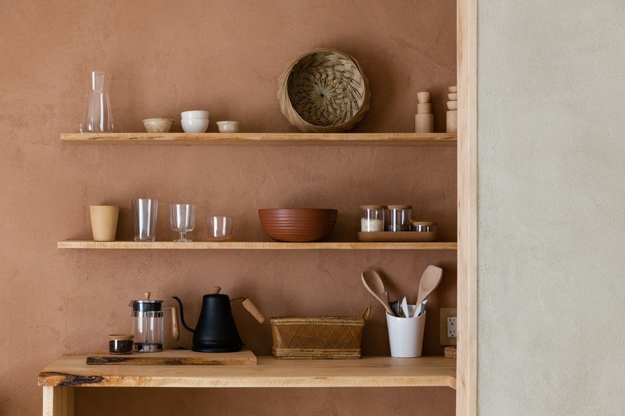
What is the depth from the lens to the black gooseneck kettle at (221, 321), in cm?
253.5
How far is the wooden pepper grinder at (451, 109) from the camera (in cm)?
263.7
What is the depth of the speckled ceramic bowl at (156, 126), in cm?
254.7
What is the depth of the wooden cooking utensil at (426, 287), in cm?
268.8
